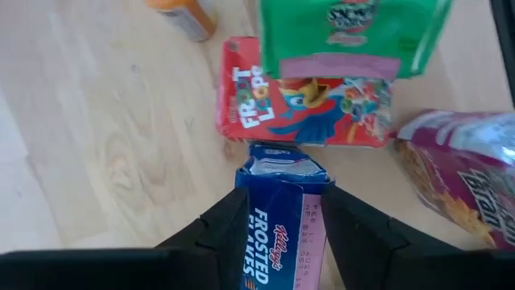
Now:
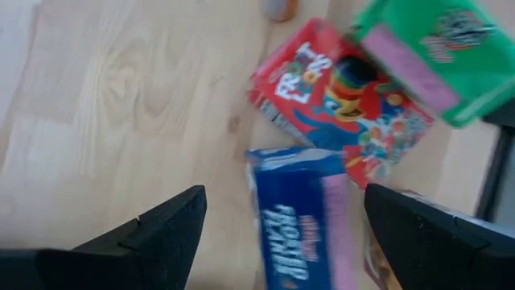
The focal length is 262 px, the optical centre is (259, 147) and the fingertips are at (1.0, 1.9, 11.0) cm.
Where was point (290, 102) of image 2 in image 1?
[262, 125]
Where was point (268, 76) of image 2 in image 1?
[228, 120]
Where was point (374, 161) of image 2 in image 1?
[370, 117]
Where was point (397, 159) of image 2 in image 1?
[389, 97]
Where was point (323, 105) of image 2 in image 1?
[289, 106]
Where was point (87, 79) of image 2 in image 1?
[96, 187]
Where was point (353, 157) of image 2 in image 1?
[349, 128]
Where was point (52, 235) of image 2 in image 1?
out of view
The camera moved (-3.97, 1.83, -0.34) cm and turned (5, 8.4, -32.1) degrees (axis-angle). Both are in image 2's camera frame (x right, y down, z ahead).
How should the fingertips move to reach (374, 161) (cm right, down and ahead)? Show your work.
Match in image 1: (370, 117)
Lens distortion: small
Without the rotation = (370, 117) rotated by (-5, -8.4, 32.1) degrees = (322, 190)
Shift in x = 322 - 374 = -52 px
Pixels from centre = 322 - 259 = 63 px
Depth = (focal length * move right - pixels from centre * move ahead) / shift = (262 * (-3.97) - 63 * (-0.34)) / (-52) = (-1040.14 - (-21.42)) / (-52) = -1018.72 / (-52) = 19.6 cm
Right of the camera = (x - centre x) * depth / focal length = (374 - 259) * 19.6 / 262 = 8.6 cm
Down from the camera = (y - centre y) * depth / focal length = (161 - 147) * 19.6 / 262 = 1.0 cm
Offset = (right, down, depth) - fingertips = (8.6, 1.0, 19.6) - (1.0, 1.9, 11.0) = (7.6, -0.9, 8.6) cm
Is that point where the fingertips would close? no
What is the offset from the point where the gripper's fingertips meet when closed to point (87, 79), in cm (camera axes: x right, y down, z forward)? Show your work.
Match in image 1: (96, 187)
Lens distortion: small
Without the rotation = (96, 187) rotated by (-5, -8.4, 32.1) degrees = (36, 100)
Shift in x = 36 - 87 = -51 px
Pixels from centre = 36 - 259 = -223 px
Depth = (focal length * move right - pixels from centre * move ahead) / shift = (262 * (-3.97) - (-223) * (-0.34)) / (-51) = (-1040.14 - 75.82) / (-51) = -1115.96 / (-51) = 21.9 cm
Right of the camera ≈ -14.6 cm
Down from the camera ≈ -5.8 cm
Offset = (right, down, depth) - fingertips = (-14.6, -5.8, 21.9) - (1.0, 1.9, 11.0) = (-15.6, -7.7, 10.9) cm
Is that point where the fingertips would close? no
